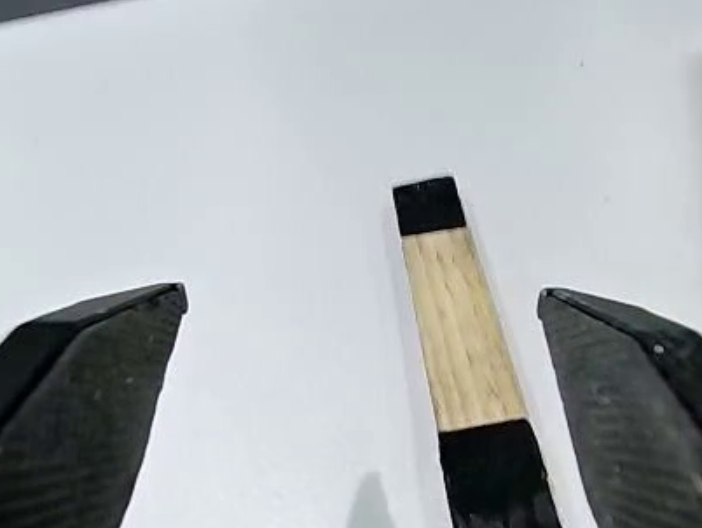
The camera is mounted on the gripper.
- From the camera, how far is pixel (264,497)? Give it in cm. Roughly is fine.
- 16 cm
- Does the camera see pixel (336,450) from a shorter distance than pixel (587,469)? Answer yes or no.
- no
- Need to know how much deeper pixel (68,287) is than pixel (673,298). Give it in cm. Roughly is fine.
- 7 cm
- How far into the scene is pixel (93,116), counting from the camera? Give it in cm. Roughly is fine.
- 33 cm
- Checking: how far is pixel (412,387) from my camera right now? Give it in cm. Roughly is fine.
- 17 cm
